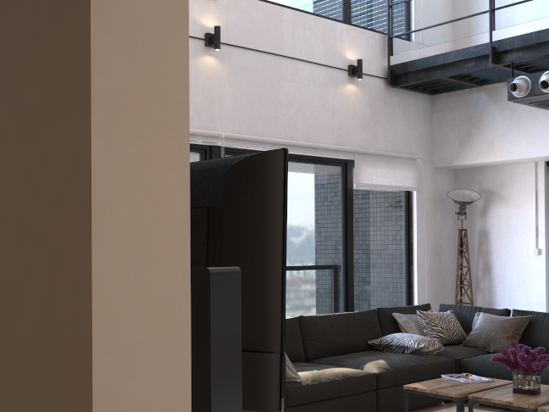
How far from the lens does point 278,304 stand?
208cm

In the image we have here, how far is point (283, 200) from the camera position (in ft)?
6.90

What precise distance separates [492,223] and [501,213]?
0.48 feet

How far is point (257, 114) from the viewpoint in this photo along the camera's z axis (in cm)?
632

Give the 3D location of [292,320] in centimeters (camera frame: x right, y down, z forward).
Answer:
(14, 89, 585)

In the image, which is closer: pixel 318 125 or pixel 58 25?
pixel 58 25

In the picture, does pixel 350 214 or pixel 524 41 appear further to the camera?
pixel 350 214

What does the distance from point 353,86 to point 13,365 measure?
21.4 feet

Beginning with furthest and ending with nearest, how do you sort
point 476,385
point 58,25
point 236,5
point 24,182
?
point 236,5 → point 476,385 → point 24,182 → point 58,25

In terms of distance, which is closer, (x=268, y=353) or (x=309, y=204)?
(x=268, y=353)

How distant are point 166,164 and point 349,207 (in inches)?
251

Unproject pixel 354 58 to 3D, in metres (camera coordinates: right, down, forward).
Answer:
(0.75, -1.38, 7.20)

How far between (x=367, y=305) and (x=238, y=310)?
6046 mm

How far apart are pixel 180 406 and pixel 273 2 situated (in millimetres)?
6070

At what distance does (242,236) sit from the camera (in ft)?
6.95

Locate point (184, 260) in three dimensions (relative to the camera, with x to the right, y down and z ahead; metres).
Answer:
(-0.10, 0.06, 0.84)

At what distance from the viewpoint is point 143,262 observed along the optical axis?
0.80 metres

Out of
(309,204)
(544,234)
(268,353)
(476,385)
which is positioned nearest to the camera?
(268,353)

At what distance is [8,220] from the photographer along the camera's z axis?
2.97 feet

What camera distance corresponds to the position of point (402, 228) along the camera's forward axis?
7744mm

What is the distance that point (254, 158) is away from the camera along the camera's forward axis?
212 cm

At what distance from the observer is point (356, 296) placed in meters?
7.20

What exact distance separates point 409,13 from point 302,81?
1.43 meters
